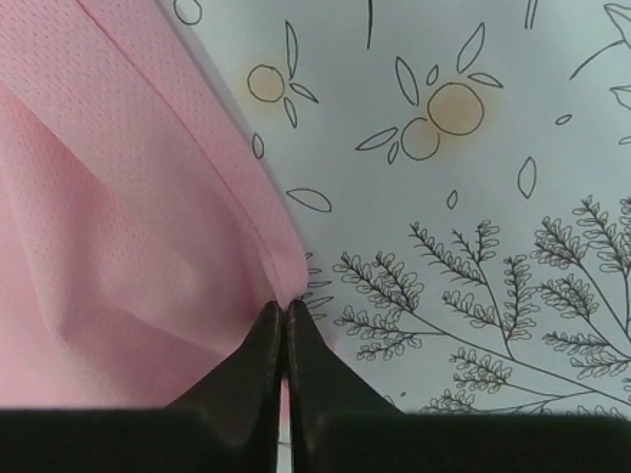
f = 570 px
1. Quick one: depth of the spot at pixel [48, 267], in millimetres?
140
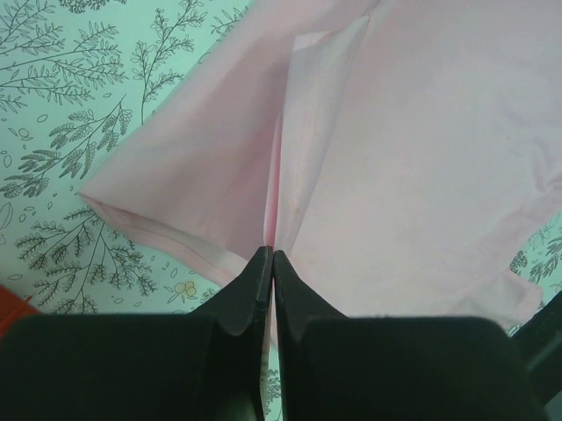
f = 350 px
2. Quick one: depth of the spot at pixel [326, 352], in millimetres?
31
